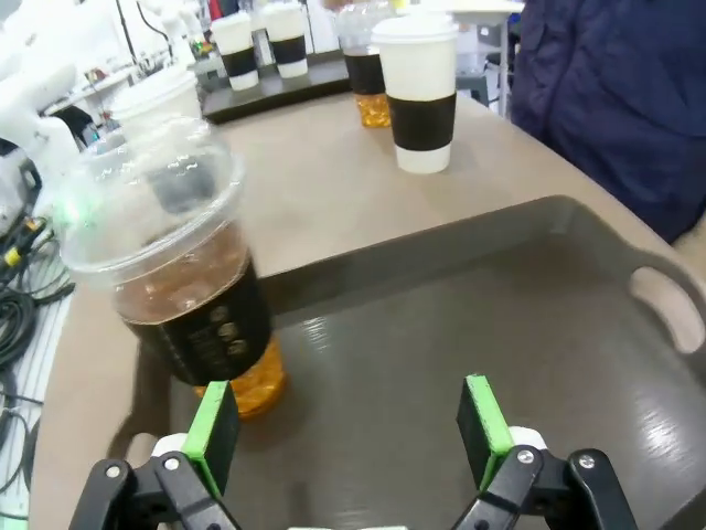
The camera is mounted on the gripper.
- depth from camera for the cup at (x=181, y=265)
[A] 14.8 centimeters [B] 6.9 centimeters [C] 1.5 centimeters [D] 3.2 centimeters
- [A] 14.8 centimeters
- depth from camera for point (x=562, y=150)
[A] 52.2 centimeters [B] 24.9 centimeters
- [A] 52.2 centimeters
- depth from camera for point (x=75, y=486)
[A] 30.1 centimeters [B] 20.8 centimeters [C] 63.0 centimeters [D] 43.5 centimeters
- [B] 20.8 centimeters
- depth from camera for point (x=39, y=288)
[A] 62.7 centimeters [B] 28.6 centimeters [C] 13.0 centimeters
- [A] 62.7 centimeters
